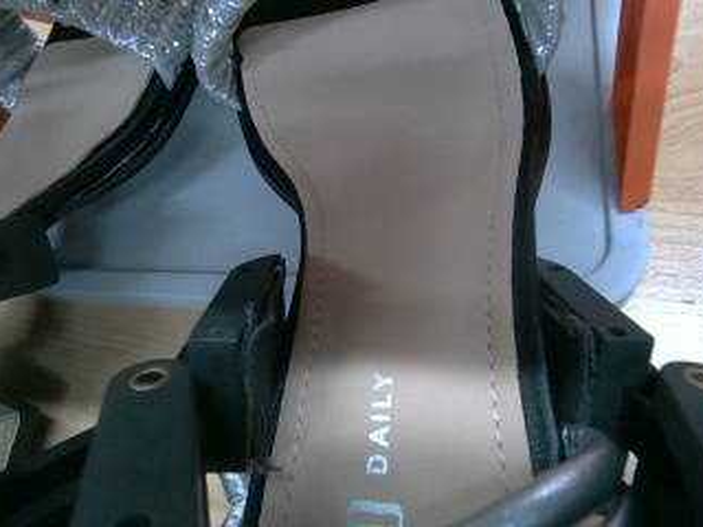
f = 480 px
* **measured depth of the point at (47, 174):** 14.8 cm
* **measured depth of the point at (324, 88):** 12.5 cm
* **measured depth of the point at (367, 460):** 7.4 cm
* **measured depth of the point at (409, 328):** 8.4 cm
